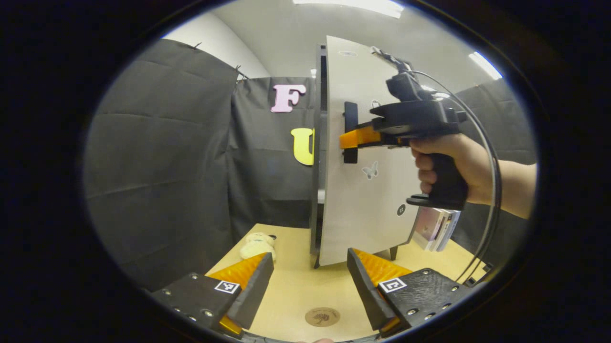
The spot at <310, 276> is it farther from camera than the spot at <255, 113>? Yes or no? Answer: No.
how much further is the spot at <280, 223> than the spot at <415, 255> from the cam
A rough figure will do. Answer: 63 cm.
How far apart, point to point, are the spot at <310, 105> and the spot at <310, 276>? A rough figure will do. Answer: 123 cm.
